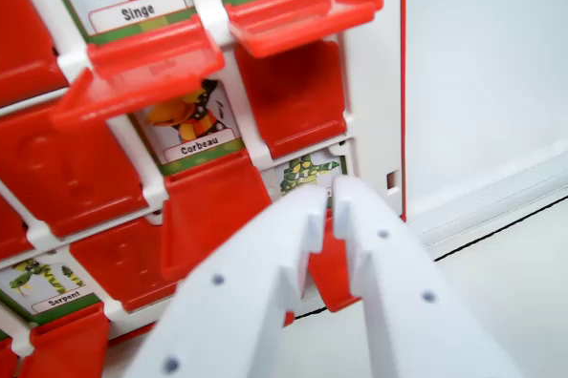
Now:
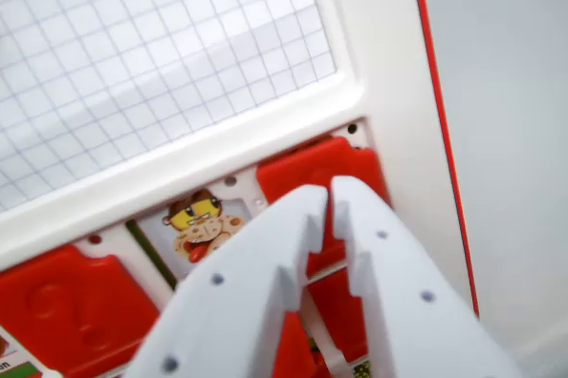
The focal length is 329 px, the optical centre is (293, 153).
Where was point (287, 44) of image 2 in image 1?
out of view
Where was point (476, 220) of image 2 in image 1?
[421, 43]
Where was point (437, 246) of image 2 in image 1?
[378, 31]
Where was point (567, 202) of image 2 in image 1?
[510, 44]
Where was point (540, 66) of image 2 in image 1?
out of view
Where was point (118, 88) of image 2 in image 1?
out of view
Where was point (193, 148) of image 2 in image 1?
out of view
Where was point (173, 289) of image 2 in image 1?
[71, 25]
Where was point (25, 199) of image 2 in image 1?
out of view
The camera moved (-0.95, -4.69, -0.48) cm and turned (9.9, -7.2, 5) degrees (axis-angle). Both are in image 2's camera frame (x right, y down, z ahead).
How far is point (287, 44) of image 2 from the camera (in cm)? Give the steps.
Match in image 1: out of view, so can't triangulate
Estimated depth ≈ 7.0 cm
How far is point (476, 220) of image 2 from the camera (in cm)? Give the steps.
Match in image 1: (421, 43)
Lens distortion: small
Without the rotation = (421, 43) rotated by (-9.9, 7.2, -5) degrees = (456, 87)
Shift in y = 87 - 220 = -133 px
Pixels from centre = 87 - 153 = -66 px
Depth = (focal length × move down - pixels from centre × move ahead) / shift = (329 × (-4.69) - (-66) × (-0.48)) / (-133) = (-1543.01 - 31.68) / (-133) = -1574.69 / (-133) = 11.8 cm
